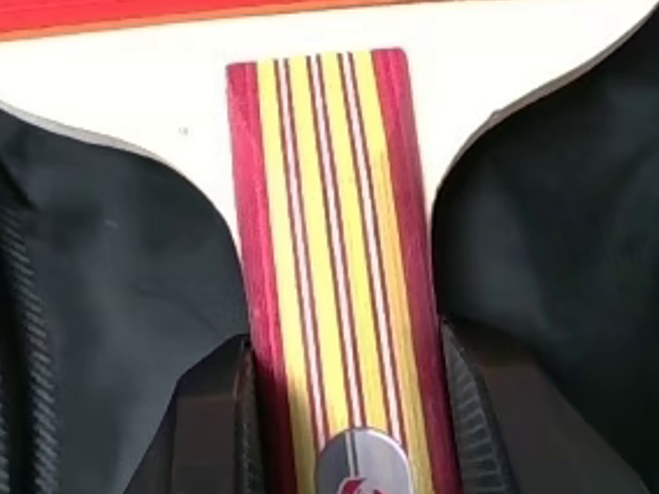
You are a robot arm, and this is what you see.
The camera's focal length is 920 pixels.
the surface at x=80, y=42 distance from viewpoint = 5.4 in
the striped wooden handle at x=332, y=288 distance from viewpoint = 5.0 in
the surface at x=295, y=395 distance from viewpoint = 4.9 in
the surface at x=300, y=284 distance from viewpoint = 5.0 in
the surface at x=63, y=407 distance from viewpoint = 5.7 in
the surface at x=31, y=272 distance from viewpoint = 5.8 in
